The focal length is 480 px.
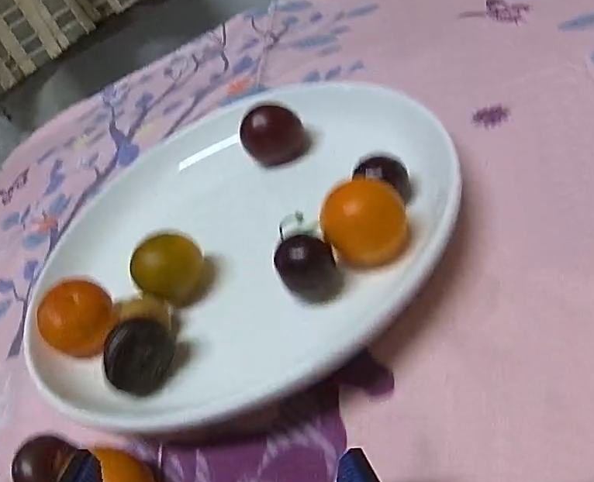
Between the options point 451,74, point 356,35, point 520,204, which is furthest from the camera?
point 356,35

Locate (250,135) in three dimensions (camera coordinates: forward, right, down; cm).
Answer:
(29.9, -2.8, -6.7)

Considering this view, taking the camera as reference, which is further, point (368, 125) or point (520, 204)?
point (368, 125)

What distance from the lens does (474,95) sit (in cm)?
29.1

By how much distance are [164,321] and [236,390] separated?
56 mm

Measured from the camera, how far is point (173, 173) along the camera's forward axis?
0.345 metres

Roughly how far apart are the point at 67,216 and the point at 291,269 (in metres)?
0.308

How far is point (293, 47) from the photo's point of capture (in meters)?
0.476

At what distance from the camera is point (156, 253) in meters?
0.231

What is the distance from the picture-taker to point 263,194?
29.8 centimetres

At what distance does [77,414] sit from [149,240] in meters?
0.097

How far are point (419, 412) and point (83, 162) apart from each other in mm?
460

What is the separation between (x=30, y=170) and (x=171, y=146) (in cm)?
35.4

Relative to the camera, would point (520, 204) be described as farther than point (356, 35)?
No

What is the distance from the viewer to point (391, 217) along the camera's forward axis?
19.7cm

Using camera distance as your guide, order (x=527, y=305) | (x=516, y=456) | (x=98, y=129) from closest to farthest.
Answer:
(x=516, y=456)
(x=527, y=305)
(x=98, y=129)

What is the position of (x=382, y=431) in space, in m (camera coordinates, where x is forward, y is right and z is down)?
(0.161, 0.033, 0.067)

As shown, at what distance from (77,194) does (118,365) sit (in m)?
0.298

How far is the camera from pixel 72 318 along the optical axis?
225mm

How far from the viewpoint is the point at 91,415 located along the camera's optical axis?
17.0 centimetres

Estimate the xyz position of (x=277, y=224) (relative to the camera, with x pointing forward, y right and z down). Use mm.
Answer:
(268, -11, -9)

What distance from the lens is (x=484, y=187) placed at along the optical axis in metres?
0.227

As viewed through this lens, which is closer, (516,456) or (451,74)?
(516,456)
